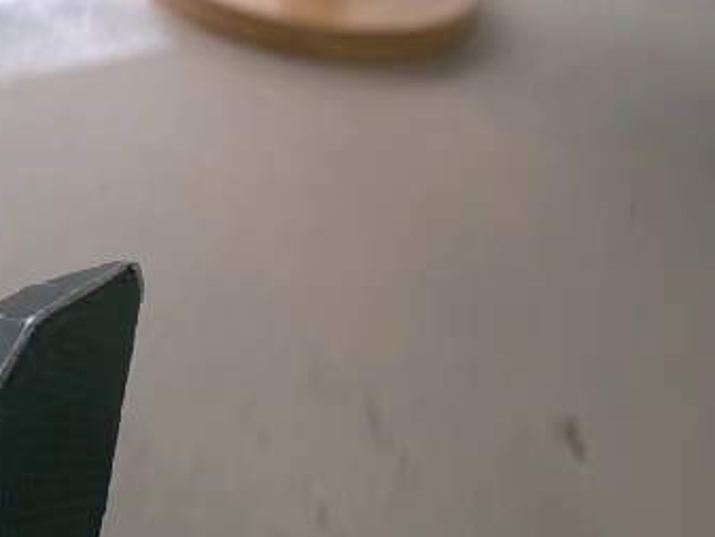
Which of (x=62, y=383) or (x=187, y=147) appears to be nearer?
(x=62, y=383)

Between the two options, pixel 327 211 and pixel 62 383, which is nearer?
pixel 62 383

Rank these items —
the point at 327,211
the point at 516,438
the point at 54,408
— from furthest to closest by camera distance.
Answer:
the point at 327,211
the point at 516,438
the point at 54,408

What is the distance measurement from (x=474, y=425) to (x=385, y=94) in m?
0.126

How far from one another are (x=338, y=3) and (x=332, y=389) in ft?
0.520

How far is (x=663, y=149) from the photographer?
0.826 feet

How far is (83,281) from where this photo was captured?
0.290ft

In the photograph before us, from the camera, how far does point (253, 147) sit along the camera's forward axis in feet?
0.703

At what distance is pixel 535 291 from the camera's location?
7.40 inches

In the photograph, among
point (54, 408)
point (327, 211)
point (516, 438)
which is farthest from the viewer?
point (327, 211)

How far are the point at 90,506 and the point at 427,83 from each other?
0.200 metres

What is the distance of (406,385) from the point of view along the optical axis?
159mm

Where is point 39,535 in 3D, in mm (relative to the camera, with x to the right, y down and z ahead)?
(-27, 23, 73)

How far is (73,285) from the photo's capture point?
0.086m

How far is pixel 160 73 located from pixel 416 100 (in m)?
0.075

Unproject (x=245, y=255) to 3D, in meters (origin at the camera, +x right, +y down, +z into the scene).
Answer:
(-0.024, -0.003, 0.180)

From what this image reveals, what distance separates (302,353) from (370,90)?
0.373 ft

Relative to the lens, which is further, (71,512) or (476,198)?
(476,198)

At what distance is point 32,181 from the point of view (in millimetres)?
186

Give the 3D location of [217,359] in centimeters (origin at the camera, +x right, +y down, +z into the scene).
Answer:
(-2.6, 1.7, 15.6)

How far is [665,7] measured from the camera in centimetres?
35.6

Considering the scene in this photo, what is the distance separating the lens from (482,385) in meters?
0.163
